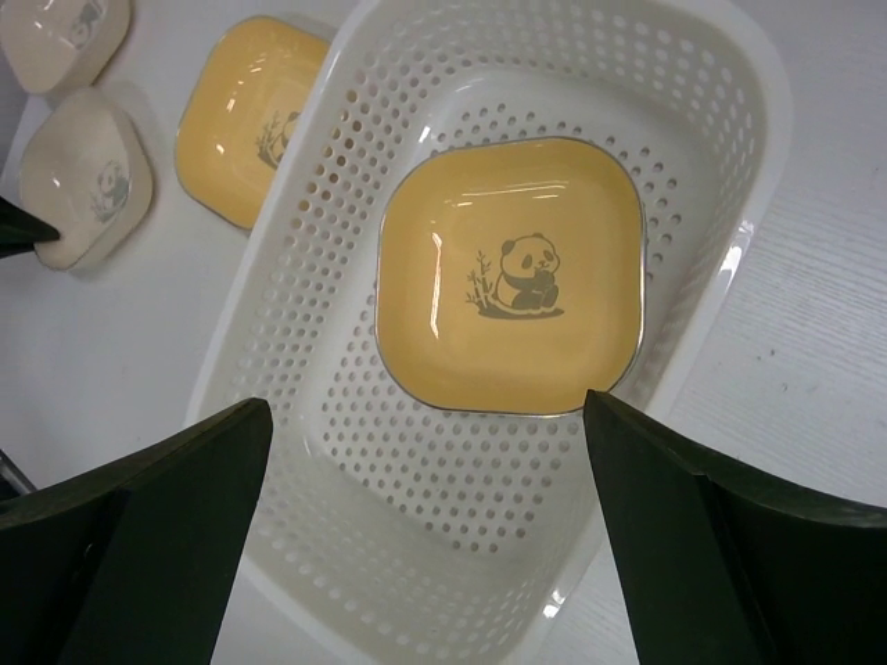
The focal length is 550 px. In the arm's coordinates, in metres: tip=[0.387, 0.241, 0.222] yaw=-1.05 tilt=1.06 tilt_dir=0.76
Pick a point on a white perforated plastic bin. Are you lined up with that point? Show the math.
White perforated plastic bin: pixel (420, 532)
Going straight down, the gripper lands at: (543, 407)
Error right in the picture ≈ -0.097 m
Error up in the picture ≈ -0.079 m
Picture right, in the arm's axes = (cos(yaw), sin(yaw)) = (cos(-1.05), sin(-1.05)) = (0.498, -0.867)
Picture up, in the arm's axes = (-sin(yaw), cos(yaw)) = (0.867, 0.498)
Move = error right * picture right + error up * picture up = -0.097 * (0.498, -0.867) + (-0.079) * (0.867, 0.498) = (-0.117, 0.045) m
Target = tip + move = (0.387, 0.241) + (-0.117, 0.045) = (0.270, 0.286) m
Distance to move = sqrt((-0.117)^2 + 0.045^2) = 0.125 m
Lined up (within 0.02 m)? 0.125 >= 0.02, so no
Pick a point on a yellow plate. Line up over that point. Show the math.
Yellow plate: pixel (509, 304)
Going straight down, the gripper lands at: (543, 407)
Error right in the picture ≈ -0.022 m
Error up in the picture ≈ 0.058 m
Picture right, in the arm's axes = (cos(yaw), sin(yaw)) = (cos(-1.05), sin(-1.05)) = (0.498, -0.867)
Picture up, in the arm's axes = (-sin(yaw), cos(yaw)) = (0.867, 0.498)
Move = error right * picture right + error up * picture up = -0.022 * (0.498, -0.867) + 0.058 * (0.867, 0.498) = (0.039, 0.048) m
Target = tip + move = (0.387, 0.241) + (0.039, 0.048) = (0.426, 0.289) m
Distance to move = sqrt(0.039^2 + 0.048^2) = 0.062 m
Lined up already (within 0.02 m)? 0.062 >= 0.02, so no
